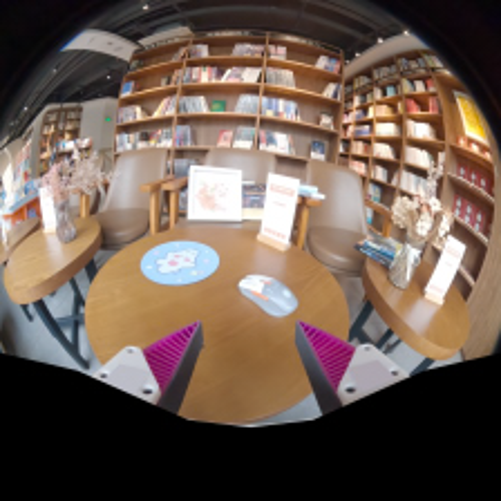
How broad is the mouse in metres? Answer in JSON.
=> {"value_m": 0.056}
